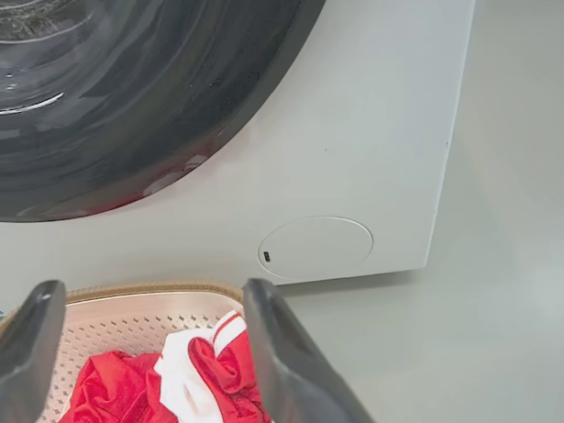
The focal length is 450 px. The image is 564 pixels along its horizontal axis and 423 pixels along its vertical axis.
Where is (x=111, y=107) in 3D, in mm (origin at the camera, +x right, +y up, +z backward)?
(-127, 79, -338)

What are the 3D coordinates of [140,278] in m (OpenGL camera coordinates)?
(-0.160, -0.075, -0.503)

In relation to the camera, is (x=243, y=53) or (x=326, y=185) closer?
(x=243, y=53)

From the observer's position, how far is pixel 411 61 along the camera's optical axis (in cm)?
36.6

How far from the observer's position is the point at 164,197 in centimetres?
42.2

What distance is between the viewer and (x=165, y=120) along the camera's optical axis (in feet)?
1.128

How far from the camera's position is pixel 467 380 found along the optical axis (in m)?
0.481

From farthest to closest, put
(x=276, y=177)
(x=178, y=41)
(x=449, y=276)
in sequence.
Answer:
(x=449, y=276) > (x=276, y=177) > (x=178, y=41)

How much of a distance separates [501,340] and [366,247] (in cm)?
16.5

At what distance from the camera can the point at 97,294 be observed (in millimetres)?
416

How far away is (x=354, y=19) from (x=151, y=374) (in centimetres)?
35.0

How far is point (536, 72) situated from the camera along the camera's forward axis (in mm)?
805

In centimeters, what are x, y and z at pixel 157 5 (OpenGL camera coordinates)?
(-8.3, 13.6, -31.2)

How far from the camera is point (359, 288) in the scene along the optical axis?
572 millimetres

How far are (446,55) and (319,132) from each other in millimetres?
97

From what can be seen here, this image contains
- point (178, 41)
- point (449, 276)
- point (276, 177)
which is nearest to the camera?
point (178, 41)

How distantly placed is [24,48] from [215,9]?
0.153m

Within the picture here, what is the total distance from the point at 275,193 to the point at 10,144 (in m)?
0.235

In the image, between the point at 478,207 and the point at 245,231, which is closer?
the point at 245,231

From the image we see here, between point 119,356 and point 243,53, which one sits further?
point 119,356

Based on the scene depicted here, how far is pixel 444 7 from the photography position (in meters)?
0.342

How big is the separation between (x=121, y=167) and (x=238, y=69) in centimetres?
11.9

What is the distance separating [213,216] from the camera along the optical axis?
0.446m
